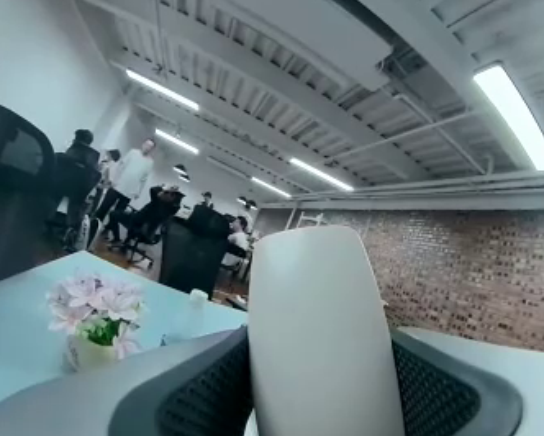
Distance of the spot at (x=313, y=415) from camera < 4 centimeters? no
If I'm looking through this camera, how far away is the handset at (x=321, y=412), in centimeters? It's about 7.1 centimeters away.
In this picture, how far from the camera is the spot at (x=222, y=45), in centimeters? Somewhere near 251.9 centimeters.
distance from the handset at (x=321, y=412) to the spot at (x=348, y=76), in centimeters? Around 243.5 centimeters.
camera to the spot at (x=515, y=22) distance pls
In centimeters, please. It's 91.0 centimeters away.
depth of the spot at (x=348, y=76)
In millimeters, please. The camera is 1978 millimeters from the spot at (x=348, y=76).
